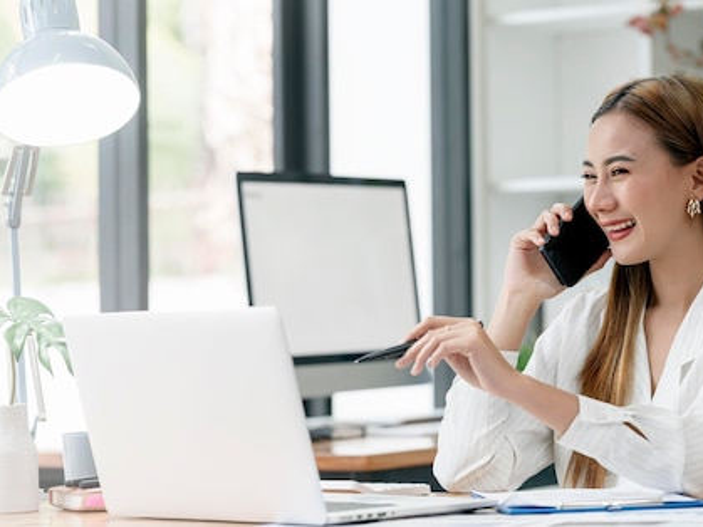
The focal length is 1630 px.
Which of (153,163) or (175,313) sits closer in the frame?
(175,313)

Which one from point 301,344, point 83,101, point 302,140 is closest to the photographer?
point 83,101

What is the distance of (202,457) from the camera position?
187 cm

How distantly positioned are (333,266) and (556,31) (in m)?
1.62

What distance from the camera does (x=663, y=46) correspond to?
180 inches

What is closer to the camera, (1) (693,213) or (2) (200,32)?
(1) (693,213)

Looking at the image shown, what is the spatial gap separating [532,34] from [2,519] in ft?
10.00

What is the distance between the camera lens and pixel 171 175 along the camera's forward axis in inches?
146

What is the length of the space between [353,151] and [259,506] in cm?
258

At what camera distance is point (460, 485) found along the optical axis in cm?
246

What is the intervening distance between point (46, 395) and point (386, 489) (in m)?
1.40

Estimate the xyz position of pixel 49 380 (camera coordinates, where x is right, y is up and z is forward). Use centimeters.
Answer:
(-62, -24, 335)

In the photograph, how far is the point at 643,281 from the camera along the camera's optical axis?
249 cm

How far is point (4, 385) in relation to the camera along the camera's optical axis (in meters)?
3.21

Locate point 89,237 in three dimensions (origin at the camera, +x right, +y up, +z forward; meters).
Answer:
(-0.56, 0.06, 3.48)

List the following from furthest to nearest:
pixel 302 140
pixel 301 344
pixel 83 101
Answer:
pixel 302 140, pixel 301 344, pixel 83 101

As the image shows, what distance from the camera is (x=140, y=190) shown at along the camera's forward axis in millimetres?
3534

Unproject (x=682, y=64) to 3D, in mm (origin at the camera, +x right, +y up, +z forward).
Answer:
(934, 562, 4607)

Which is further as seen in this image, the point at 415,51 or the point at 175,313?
the point at 415,51

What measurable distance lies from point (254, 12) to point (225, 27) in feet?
0.53

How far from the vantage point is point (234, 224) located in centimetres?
389

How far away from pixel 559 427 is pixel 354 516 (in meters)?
0.44

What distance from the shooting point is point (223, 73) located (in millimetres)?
3878
